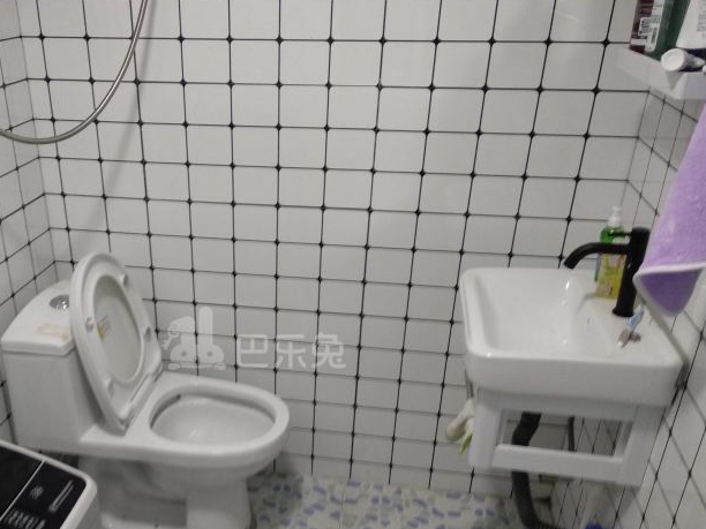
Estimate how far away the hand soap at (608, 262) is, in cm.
146.2
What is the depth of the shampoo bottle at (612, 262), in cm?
146.2
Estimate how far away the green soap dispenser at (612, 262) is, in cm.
146.2
